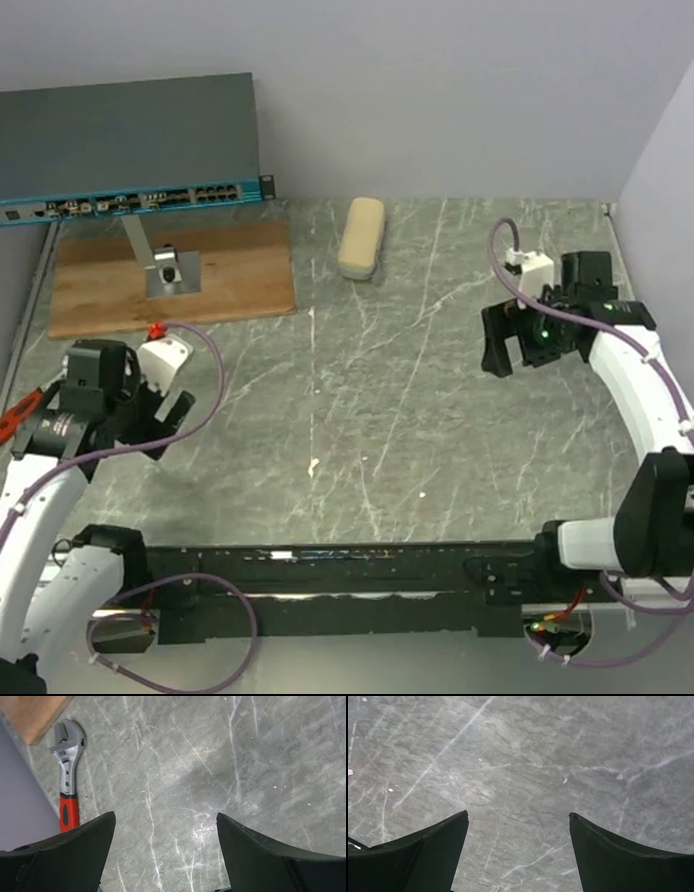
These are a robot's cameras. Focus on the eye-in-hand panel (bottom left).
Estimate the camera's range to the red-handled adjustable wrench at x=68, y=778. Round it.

30 centimetres

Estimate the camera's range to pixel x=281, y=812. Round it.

23 centimetres

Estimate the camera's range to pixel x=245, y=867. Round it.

9 centimetres

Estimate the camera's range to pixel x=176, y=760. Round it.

25 centimetres

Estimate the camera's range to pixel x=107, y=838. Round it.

13 centimetres

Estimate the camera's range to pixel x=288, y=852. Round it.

7 centimetres

